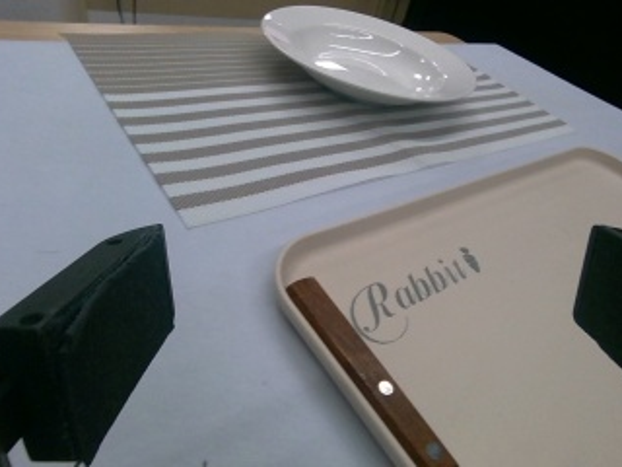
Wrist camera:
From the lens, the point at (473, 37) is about 48.0 in away.
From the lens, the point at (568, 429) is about 7.1 in away.
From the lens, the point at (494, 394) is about 7.3 in away.
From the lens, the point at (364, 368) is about 6.6 in away.
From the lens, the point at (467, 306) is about 8.7 in away.
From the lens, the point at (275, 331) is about 7.4 in away.
